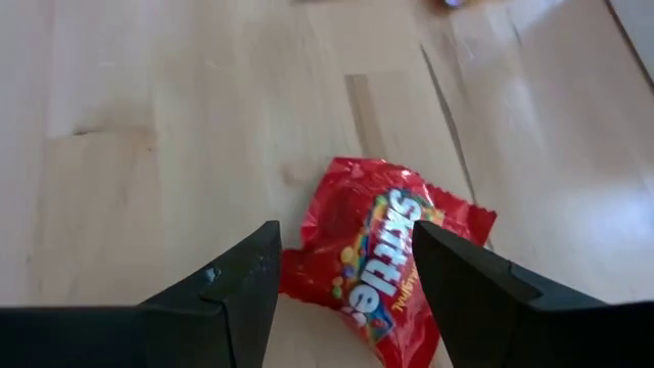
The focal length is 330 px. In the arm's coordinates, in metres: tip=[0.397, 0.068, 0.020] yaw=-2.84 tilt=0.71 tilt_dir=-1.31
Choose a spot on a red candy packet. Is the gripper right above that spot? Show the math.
Red candy packet: at (351, 272)
Going straight down, the gripper lands at: (352, 244)
Offset right in the picture ≈ -0.001 m
Offset up in the picture ≈ -0.010 m
Picture right, in the arm's axes = (cos(yaw), sin(yaw)) = (cos(-2.84), sin(-2.84)) = (-0.955, -0.297)
Picture up, in the arm's axes = (-sin(yaw), cos(yaw)) = (0.297, -0.955)
Move = offset right * picture right + offset up * picture up = -0.001 * (-0.955, -0.297) + (-0.010) * (0.297, -0.955) = (-0.002, 0.010) m
Goal = tip + move = (0.397, 0.068) + (-0.002, 0.010) = (0.395, 0.078) m
Length of the move = sqrt((-0.002)^2 + 0.010^2) = 0.010 m
Lined up (within 0.02 m)? 0.010 < 0.02, so yes
